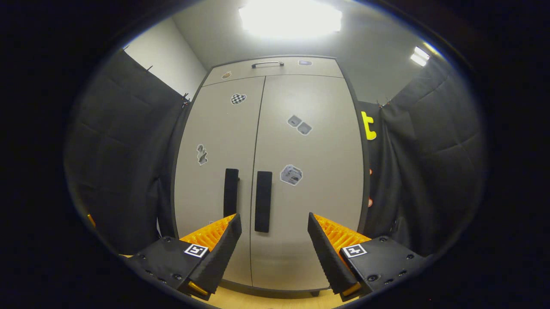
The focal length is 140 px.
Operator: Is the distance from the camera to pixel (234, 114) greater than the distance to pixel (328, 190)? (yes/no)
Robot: yes
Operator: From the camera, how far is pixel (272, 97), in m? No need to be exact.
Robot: about 0.35 metres
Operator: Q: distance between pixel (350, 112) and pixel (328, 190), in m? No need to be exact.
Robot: about 0.23 metres
